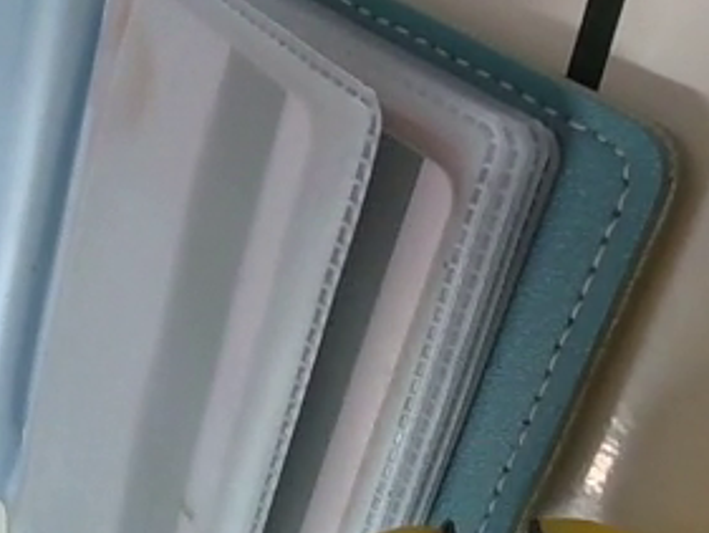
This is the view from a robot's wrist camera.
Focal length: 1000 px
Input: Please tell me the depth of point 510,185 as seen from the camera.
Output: 3.6 inches
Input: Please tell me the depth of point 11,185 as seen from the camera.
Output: 5.6 inches
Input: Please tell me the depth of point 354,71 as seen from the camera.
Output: 3.9 inches
